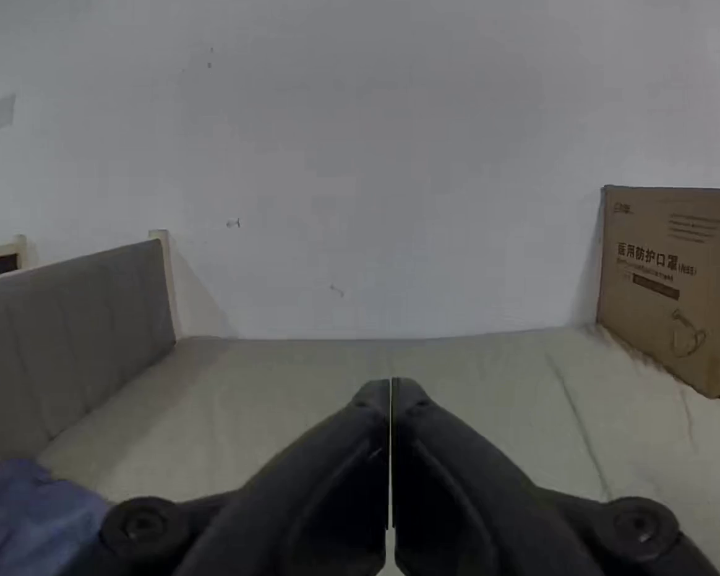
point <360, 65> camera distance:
92 centimetres
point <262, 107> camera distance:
98 centimetres
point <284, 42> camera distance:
91 centimetres
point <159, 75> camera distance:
96 centimetres
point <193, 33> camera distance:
91 centimetres
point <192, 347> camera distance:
109 centimetres
